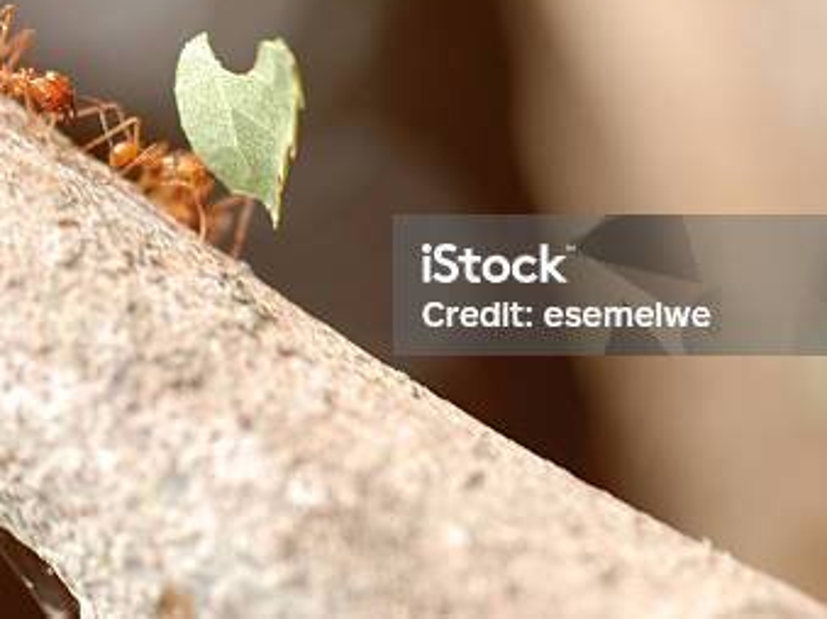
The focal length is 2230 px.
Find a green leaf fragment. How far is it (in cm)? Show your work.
Position in the image: (242, 118)
Opposite edges: (203, 32), (276, 225)
Apparent size = sqrt((276 - 203)**2 + (225 - 32)**2) = 206 px
Actual size ~ 1.2 cm
Depth = focal length * actual size / apparent size = 2230 * 1.2 / 206 = 13.0 cm
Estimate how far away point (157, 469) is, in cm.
10.7
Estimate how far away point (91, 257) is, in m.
0.114
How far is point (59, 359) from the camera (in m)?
0.110
